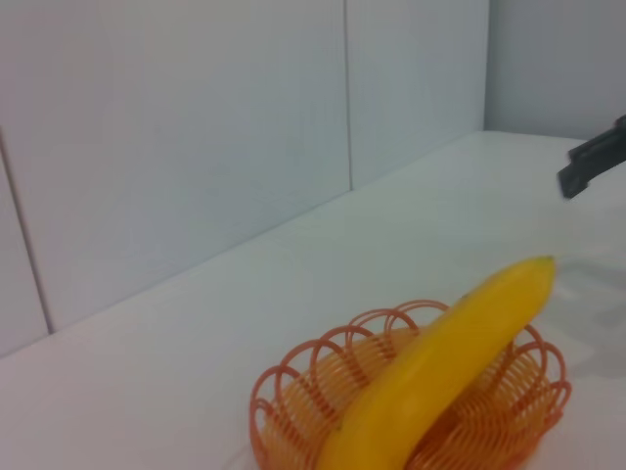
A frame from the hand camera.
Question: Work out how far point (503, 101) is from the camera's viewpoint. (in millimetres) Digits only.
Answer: 937

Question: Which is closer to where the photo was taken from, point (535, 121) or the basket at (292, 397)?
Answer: basket at (292, 397)

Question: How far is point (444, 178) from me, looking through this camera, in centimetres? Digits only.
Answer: 74.9

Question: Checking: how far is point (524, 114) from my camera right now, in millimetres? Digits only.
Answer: 925

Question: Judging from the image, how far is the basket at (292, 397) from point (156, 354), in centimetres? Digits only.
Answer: 13.6

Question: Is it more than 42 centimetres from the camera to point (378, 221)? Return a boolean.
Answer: true

